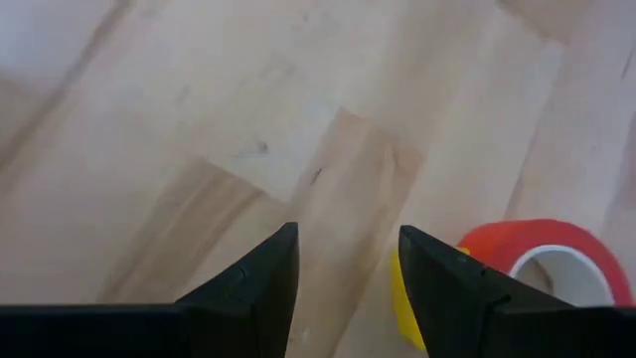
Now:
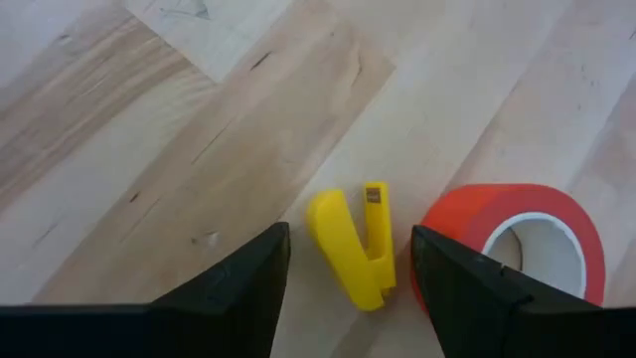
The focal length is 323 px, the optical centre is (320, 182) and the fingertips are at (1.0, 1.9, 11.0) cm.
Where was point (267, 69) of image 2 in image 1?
[322, 182]
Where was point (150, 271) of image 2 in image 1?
out of view
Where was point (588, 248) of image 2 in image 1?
[611, 277]
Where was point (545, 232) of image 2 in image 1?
[568, 264]
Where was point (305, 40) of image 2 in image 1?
[347, 152]
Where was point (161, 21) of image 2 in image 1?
[234, 163]
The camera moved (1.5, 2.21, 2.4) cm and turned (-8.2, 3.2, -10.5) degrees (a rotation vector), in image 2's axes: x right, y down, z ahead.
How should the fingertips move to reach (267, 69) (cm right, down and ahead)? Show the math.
Same point in image 1: (322, 182)
Lens distortion: small
With the camera's turn undone = (322, 182) rotated by (8.2, -3.2, 10.5) degrees = (308, 134)
Shift in y = 134 - 69 = 65 px
Pixels from centre = 134 - 182 = -48 px
Depth = (focal length · move down - pixels from centre · move ahead) / shift = (323 · 2.21 - (-48) · 2.4) / 65 = (713.83 - (-115.2)) / 65 = 829.03 / 65 = 12.8 cm
Right of the camera = (x - centre x) · depth / focal length = (267 - 320) · 12.8 / 323 = -2.1 cm
Down from the camera = (y - centre y) · depth / focal length = (69 - 182) · 12.8 / 323 = -4.5 cm
From the fingertips = (right, down, depth) - fingertips = (-2.1, -4.5, 12.8) - (1.0, 1.9, 11.0) = (-3.1, -6.4, 1.8) cm
Is that point where the fingertips would close? no
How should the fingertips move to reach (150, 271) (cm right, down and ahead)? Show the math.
Same point in image 1: out of view, so can't triangulate
Depth ≈ 11.4 cm
Right of the camera = (x - centre x) · depth / focal length = (150 - 320) · 11.4 / 323 = -6.0 cm
Down from the camera = (y - centre y) · depth / focal length = (271 - 182) · 11.4 / 323 = 3.1 cm
From the fingertips = (right, down, depth) - fingertips = (-6.0, 3.1, 11.4) - (1.0, 1.9, 11.0) = (-7.0, 1.2, 0.4) cm
Is that point where the fingertips would close? no
